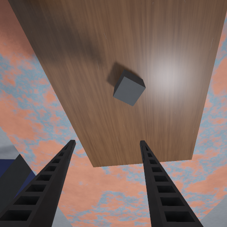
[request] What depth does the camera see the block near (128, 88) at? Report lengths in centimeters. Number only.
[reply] 18.4
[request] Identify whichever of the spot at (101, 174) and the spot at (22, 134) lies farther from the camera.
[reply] spot at (101, 174)
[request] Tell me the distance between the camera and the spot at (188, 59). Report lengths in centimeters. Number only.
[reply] 18.9
